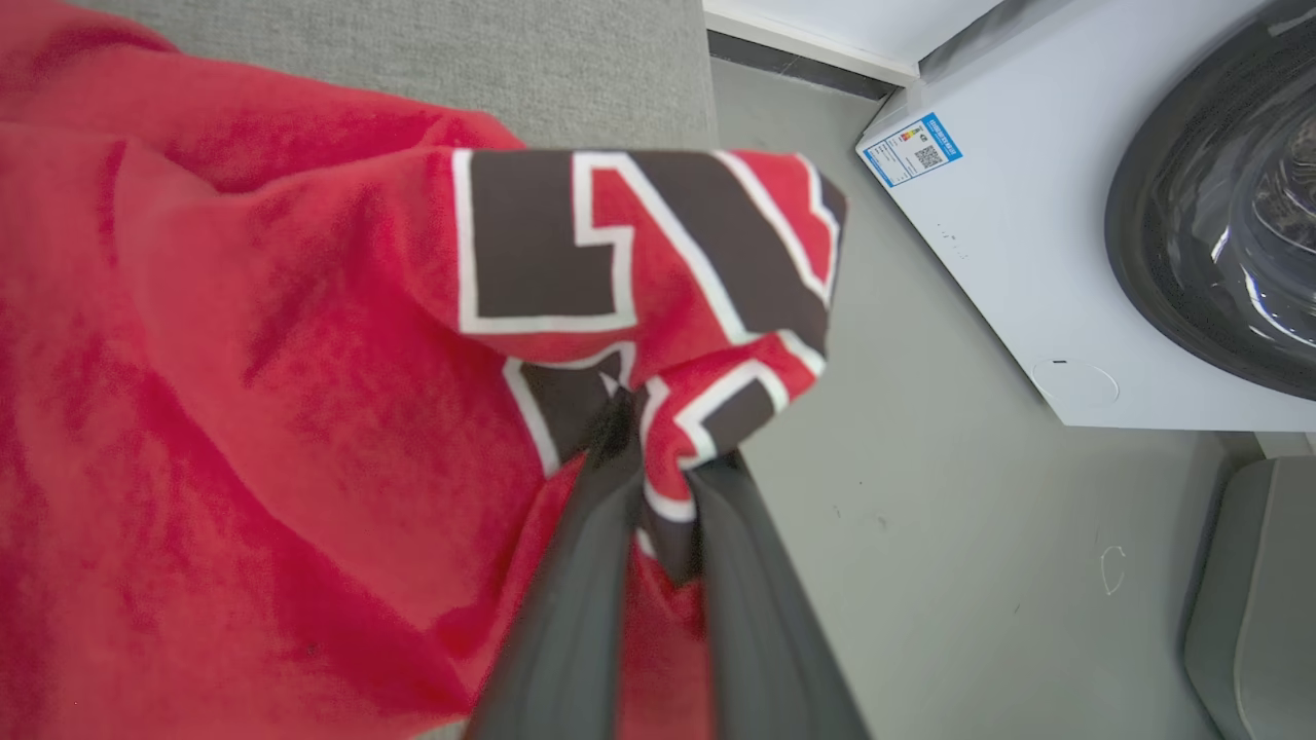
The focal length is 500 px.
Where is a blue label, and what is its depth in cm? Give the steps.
Pixel: (912, 148)
Opposite edges: (871, 167), (948, 133)
Apparent span = sqrt((948 - 871)^2 + (167 - 133)^2) = 84 px
Real span: about 11.1 cm
Distance = focal length * real span / apparent span = 500 * 11.1 / 84 = 66.1 cm
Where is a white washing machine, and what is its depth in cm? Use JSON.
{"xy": [1018, 257], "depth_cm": 71.9}
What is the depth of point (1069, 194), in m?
0.620
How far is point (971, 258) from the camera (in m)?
0.761
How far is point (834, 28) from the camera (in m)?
0.612
